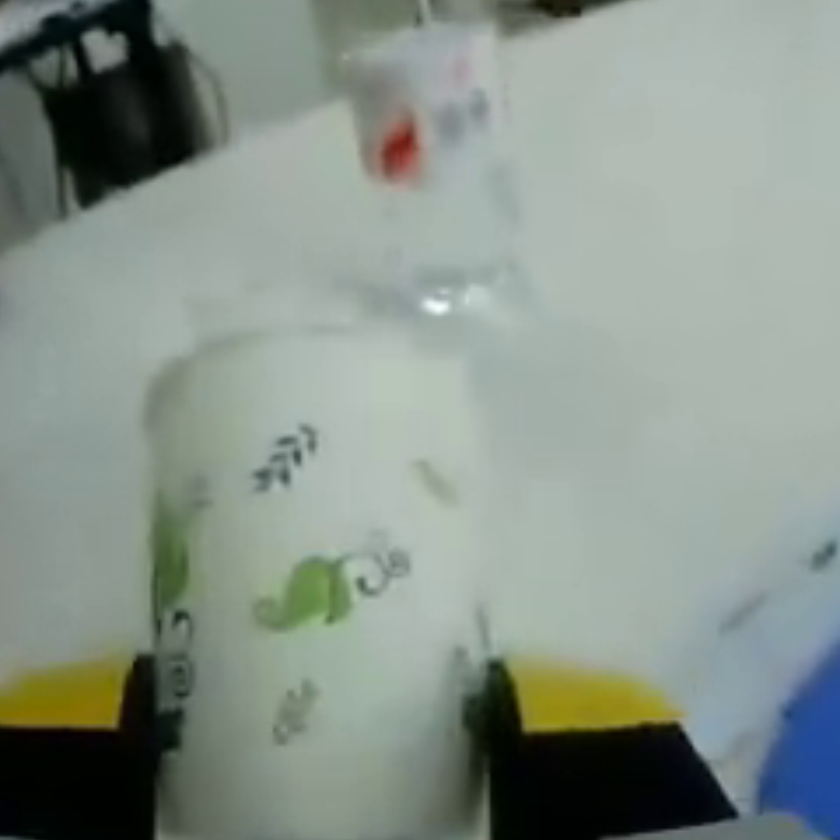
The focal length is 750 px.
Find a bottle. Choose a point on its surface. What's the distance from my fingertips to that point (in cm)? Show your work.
Where the fingertips would meet: pixel (378, 643), depth ≈ 12.8 cm
Bottle: pixel (421, 75), depth ≈ 25.1 cm
Ahead = object depth - fingertip depth = 25.1 - 12.8 = 12.3 cm
Right of the fingertips ≈ 2.6 cm
Down from the fingertips ≈ -14.9 cm
Total distance = √(ahead² + right² + down²) = √(12.3² + 2.6² + (-14.9)²) = 19.5 cm
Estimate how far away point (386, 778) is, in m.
0.086
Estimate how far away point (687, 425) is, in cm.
22.6
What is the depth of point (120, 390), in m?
0.321
